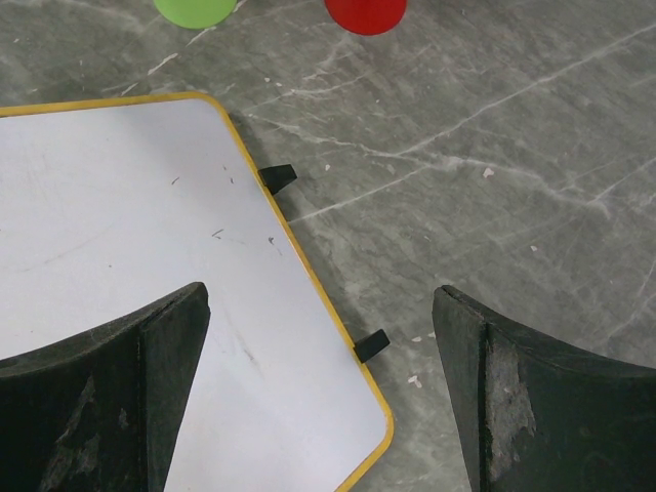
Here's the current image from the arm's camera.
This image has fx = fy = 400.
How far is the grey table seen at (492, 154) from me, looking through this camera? 35.5cm
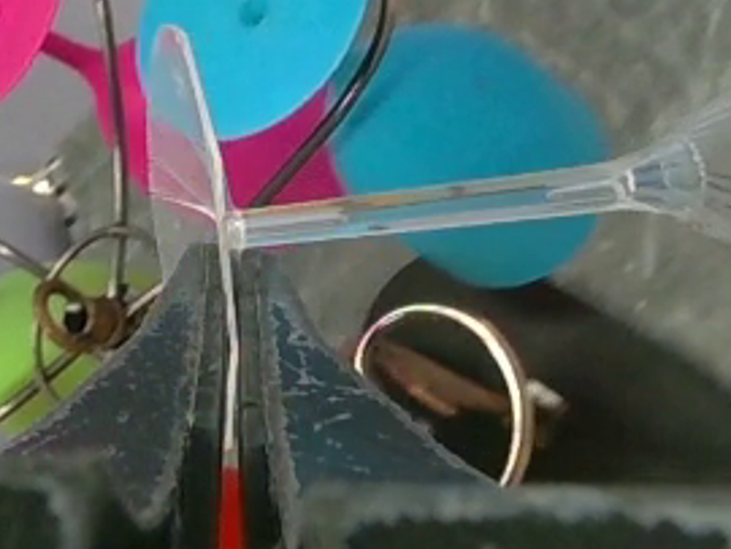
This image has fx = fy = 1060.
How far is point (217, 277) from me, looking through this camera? 13.6cm
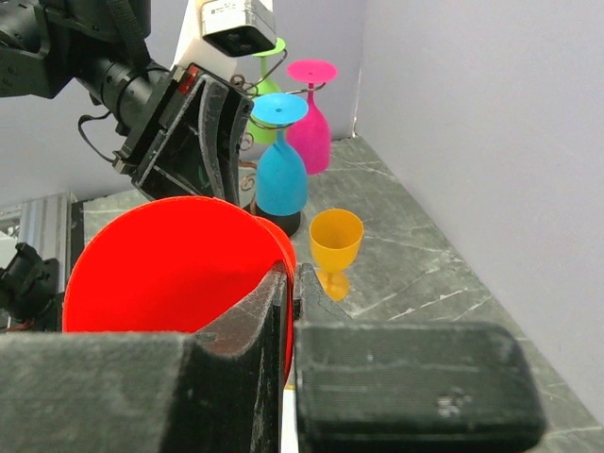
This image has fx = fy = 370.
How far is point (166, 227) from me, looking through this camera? 16.5cm
